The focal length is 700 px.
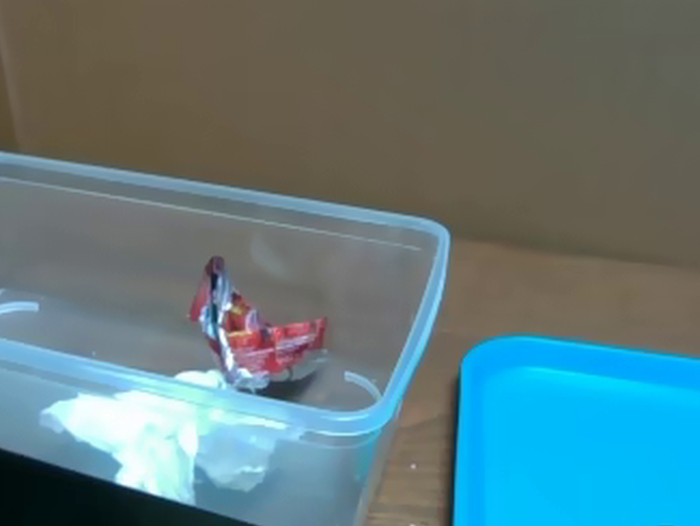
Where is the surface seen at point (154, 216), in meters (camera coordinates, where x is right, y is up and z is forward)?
(-0.119, 0.028, 0.420)

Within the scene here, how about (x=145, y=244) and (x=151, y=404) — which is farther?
(x=145, y=244)

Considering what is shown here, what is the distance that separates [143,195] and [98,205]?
33 mm

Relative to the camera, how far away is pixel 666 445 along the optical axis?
0.386 metres

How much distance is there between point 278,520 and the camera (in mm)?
273

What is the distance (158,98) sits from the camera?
64.3 centimetres

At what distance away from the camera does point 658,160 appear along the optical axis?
0.565 meters

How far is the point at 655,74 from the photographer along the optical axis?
540mm

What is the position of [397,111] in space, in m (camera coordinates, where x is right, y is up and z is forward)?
(0.038, 0.125, 0.595)

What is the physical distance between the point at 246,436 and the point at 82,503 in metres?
0.080

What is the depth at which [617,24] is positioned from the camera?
0.531 meters

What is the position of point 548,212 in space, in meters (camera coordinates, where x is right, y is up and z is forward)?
(0.164, 0.041, 0.602)

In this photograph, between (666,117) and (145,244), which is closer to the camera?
(145,244)

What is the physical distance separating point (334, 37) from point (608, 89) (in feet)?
0.709

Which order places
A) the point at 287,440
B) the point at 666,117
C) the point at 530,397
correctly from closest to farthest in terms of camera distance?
the point at 287,440, the point at 530,397, the point at 666,117

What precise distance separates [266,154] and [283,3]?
0.129 meters

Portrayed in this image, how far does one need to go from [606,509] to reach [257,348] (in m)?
0.185

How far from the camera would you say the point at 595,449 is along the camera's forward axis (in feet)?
1.240

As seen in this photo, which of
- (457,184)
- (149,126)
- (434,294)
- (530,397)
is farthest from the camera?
(149,126)

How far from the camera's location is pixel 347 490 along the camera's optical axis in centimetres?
25.6

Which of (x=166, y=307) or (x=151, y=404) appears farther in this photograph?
(x=166, y=307)

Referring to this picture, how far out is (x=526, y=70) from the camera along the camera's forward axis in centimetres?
55.8

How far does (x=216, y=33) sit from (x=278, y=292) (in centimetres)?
29.1
